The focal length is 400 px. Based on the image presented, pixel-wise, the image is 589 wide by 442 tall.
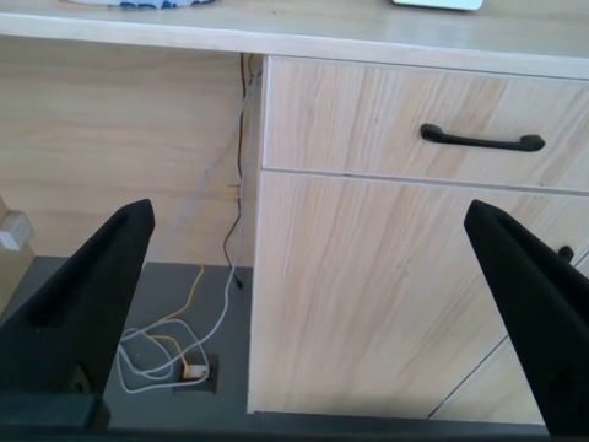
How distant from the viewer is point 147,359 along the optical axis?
1125mm

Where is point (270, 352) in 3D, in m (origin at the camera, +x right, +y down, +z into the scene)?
(-0.046, 0.251, 0.781)

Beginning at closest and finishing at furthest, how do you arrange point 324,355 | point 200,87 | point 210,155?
point 324,355, point 200,87, point 210,155

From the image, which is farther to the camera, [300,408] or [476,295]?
[300,408]

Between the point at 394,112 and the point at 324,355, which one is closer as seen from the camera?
the point at 394,112

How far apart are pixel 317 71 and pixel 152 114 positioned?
0.685 m

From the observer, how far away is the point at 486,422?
1.017m

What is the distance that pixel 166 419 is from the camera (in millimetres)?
1037

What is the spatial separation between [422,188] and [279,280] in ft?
0.819

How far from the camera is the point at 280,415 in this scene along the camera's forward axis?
3.307 feet

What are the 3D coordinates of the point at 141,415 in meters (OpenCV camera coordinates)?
(-0.389, 0.496, 1.039)

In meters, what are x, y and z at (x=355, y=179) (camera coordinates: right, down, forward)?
(0.068, -0.045, 0.480)

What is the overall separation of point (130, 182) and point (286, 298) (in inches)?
26.22

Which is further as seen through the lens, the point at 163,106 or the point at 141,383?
the point at 141,383

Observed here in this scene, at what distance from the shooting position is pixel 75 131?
1001 mm

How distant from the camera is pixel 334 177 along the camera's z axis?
478 mm

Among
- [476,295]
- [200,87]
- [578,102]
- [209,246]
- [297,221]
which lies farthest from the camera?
[209,246]

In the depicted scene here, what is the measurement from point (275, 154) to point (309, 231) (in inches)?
5.06

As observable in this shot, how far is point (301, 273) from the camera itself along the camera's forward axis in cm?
60.6

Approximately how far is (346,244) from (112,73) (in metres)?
0.672

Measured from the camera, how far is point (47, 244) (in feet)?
4.241

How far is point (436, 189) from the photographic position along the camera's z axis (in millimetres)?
491

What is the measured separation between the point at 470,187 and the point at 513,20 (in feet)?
0.589
